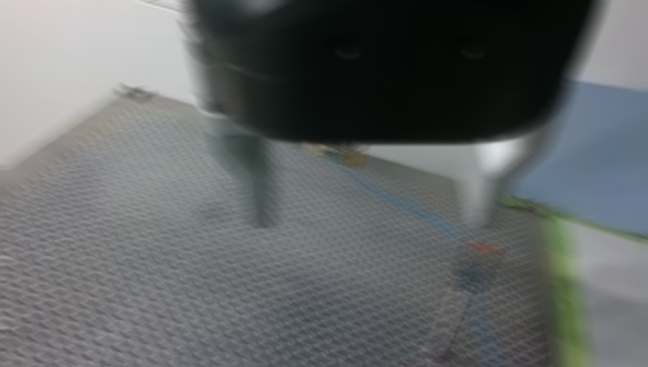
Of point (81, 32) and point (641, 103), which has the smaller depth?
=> Point (641, 103)
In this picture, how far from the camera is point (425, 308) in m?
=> 0.74 meters
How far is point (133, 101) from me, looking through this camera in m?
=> 1.06 meters
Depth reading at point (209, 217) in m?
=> 0.81 meters
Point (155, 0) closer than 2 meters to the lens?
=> Yes
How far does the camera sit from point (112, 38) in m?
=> 1.58 meters
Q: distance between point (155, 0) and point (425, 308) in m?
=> 1.15 meters
